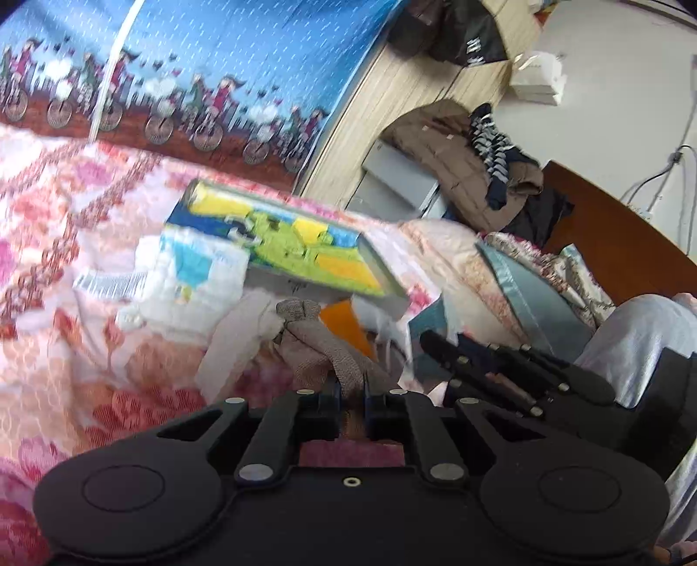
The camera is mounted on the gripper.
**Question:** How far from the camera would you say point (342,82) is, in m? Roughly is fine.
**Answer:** 1.01 m

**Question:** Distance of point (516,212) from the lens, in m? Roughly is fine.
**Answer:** 0.98 m

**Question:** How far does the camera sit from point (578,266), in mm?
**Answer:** 851 mm

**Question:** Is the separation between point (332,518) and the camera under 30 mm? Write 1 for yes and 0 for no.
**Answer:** 0

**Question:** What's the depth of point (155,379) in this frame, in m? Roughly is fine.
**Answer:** 0.23 m

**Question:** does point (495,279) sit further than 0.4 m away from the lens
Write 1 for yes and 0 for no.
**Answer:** 1

